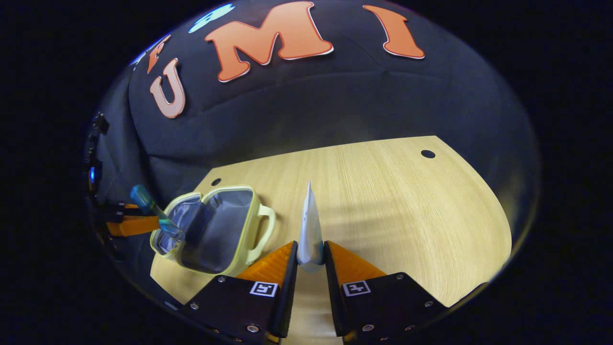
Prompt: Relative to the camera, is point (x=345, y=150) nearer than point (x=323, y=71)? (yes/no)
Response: no

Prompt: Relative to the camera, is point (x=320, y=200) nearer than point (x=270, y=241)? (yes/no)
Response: no

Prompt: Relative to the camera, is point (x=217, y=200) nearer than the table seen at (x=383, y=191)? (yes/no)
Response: no

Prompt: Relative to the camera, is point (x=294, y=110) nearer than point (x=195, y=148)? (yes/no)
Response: yes

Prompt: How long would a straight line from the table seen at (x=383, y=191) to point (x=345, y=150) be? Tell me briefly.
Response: Close to 25.1cm.

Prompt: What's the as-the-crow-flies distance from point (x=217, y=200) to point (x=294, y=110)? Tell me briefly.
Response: Around 41.9cm, point to point.

